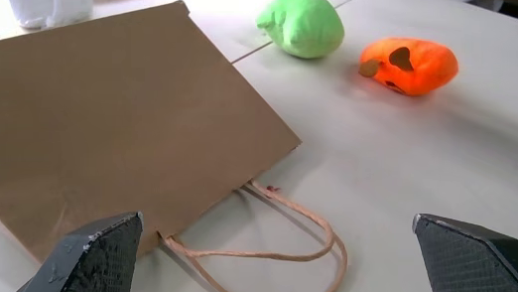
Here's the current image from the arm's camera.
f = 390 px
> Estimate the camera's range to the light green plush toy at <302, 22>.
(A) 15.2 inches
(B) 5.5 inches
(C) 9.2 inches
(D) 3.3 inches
A
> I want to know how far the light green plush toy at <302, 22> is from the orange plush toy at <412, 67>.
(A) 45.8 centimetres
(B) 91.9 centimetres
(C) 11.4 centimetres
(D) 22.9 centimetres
C
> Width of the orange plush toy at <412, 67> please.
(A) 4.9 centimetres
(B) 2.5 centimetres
A
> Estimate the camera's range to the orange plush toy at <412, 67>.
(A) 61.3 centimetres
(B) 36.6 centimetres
B
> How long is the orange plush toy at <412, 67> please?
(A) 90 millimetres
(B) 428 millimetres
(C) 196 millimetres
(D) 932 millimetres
A
